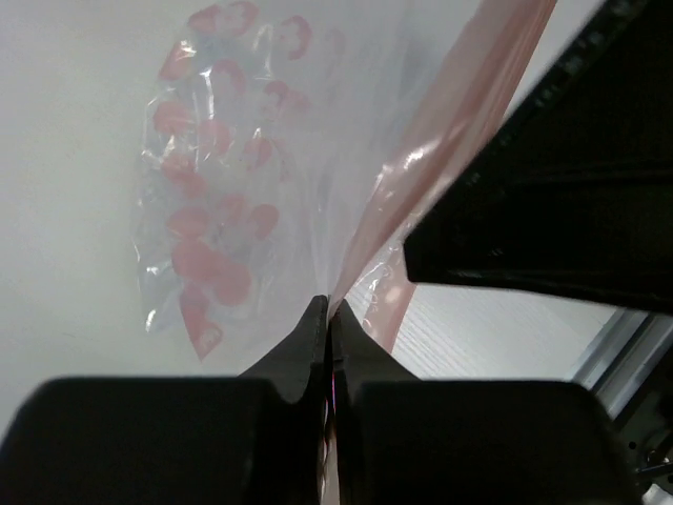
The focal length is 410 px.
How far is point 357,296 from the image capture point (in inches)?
12.70

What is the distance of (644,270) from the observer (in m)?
0.08

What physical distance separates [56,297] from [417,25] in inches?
14.15

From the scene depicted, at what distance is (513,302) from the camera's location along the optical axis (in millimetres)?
328

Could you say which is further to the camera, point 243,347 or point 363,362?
point 243,347

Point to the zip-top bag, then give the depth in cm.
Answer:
(237, 200), 31.8 cm

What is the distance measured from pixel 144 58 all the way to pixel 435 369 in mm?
338

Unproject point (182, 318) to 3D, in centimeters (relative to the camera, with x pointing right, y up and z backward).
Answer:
(-11.9, -4.7, -31.2)

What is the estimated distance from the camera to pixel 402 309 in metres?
0.32

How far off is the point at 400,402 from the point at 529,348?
33.6cm

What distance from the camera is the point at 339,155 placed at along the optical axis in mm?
331

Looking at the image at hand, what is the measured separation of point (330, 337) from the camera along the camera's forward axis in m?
0.11

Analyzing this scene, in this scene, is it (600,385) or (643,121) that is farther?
(600,385)

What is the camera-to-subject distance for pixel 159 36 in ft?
1.06

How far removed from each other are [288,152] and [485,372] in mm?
235

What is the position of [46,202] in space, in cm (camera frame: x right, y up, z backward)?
(-22.4, 4.1, -31.2)

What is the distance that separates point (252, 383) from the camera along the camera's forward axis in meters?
0.03

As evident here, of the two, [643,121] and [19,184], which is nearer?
[643,121]
